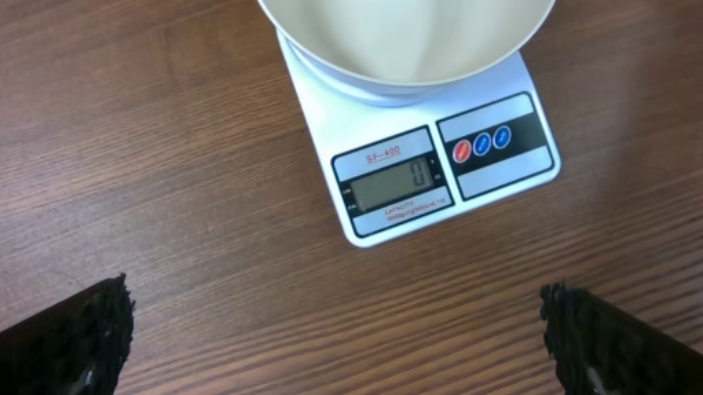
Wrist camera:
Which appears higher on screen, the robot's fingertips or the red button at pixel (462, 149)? The red button at pixel (462, 149)
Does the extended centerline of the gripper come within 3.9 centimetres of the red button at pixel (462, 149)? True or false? False
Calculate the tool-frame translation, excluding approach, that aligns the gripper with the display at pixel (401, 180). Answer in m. Right: 0.03 metres / down: 0.07 metres
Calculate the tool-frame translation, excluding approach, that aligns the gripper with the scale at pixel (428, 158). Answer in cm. Right: 5 centimetres / down: 6 centimetres
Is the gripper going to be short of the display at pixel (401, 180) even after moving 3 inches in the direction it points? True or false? True
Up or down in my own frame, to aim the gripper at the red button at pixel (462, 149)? Down
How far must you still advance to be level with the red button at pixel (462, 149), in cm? 19 centimetres
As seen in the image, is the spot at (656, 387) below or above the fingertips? Below
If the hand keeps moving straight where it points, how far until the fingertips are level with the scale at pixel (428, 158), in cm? 19 centimetres
